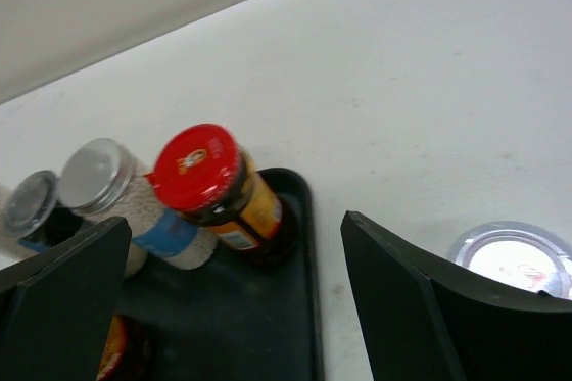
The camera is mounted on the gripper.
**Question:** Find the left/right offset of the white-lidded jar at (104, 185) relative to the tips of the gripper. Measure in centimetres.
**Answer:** left by 9.2 cm

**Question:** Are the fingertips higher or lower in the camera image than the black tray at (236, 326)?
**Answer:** higher

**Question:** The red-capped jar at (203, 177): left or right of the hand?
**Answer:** left

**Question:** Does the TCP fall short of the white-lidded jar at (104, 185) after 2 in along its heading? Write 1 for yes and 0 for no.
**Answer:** 1

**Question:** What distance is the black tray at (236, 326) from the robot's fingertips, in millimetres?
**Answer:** about 222 mm

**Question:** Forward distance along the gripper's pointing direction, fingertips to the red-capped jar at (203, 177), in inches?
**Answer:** about 3.2 in

